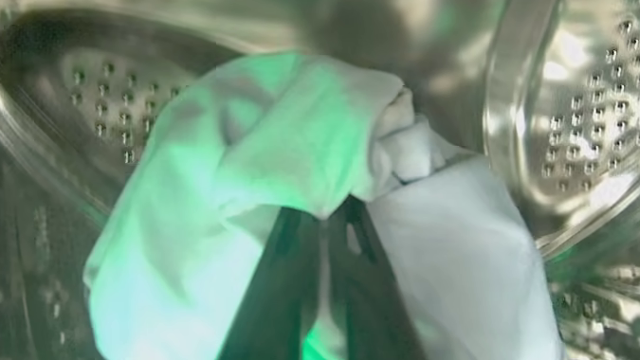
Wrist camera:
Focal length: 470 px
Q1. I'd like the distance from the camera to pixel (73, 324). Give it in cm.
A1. 27 centimetres

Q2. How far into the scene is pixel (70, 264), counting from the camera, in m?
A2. 0.30 metres

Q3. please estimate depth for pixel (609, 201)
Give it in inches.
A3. 11 inches

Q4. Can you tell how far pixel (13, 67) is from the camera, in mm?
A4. 243 millimetres

